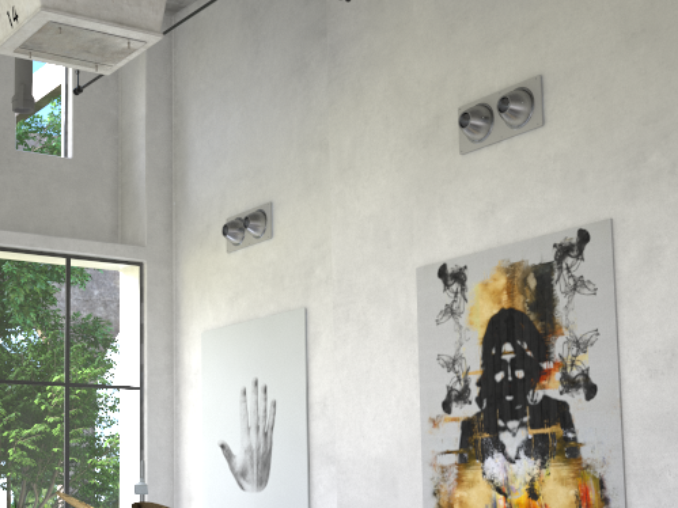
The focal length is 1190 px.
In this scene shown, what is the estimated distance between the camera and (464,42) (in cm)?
1171

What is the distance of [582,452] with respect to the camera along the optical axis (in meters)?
9.96

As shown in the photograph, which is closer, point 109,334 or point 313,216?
point 313,216

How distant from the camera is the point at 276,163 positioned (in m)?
14.9

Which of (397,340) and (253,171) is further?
(253,171)

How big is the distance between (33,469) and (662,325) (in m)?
25.9

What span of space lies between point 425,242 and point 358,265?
106 centimetres

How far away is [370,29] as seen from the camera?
12.9 meters

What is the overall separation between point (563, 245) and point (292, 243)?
184 inches

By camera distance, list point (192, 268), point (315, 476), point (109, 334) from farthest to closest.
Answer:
point (109, 334)
point (192, 268)
point (315, 476)

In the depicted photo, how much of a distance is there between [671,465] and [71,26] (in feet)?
20.4

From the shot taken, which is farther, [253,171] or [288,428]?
[253,171]

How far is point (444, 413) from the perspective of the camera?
11288 mm

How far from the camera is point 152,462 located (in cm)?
1587

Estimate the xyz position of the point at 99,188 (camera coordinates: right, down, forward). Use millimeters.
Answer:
(-3435, -952, 17037)

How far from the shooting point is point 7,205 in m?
16.1

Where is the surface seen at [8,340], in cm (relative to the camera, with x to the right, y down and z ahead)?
(-951, 246, 3359)

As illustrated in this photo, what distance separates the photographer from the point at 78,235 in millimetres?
16690

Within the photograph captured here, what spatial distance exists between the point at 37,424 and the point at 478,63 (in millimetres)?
23928

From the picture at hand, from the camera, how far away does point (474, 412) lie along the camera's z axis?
36.0 feet

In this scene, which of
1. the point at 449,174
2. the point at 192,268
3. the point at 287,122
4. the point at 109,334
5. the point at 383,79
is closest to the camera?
the point at 449,174

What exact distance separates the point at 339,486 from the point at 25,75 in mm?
5320

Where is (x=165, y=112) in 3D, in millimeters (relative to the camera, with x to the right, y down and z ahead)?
(-2476, -2012, 17015)
